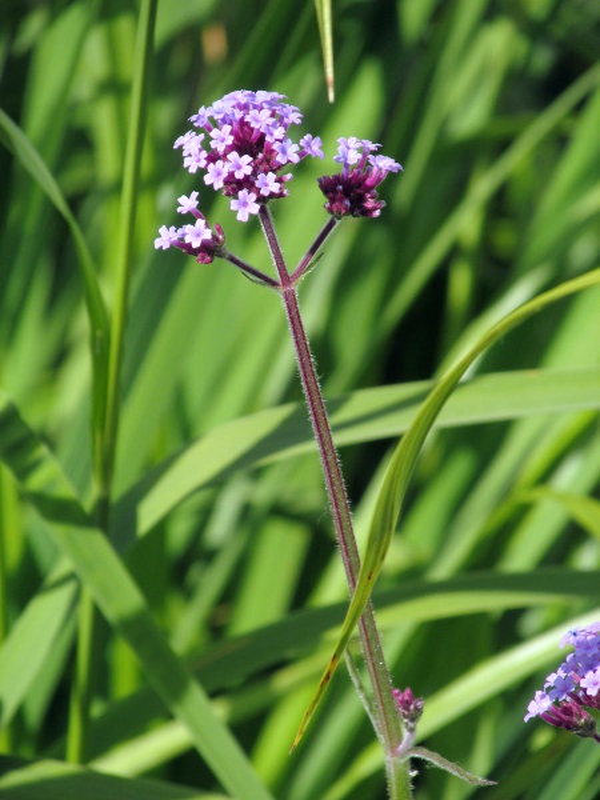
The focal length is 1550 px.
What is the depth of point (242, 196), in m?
0.27
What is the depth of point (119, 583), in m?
0.35
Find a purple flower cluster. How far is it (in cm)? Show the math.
Location: (262, 164)
Endpoints: (192, 172), (395, 162)
Size in pixels = √((395 - 192)² + (172 - 162)²) = 203 px
Real size ≈ 3.6 cm
Depth = focal length × real size / size in pixels = 1550 × 3.6 / 203 = 27.5 cm
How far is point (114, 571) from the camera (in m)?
0.35
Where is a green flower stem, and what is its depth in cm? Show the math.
Location: (340, 522)
Endpoints: (264, 210), (404, 794)
Size in pixels = √((404 - 264)² + (794 - 210)²) = 601 px
Real size ≈ 10.4 cm
Depth = focal length × real size / size in pixels = 1550 × 10.4 / 601 = 26.8 cm
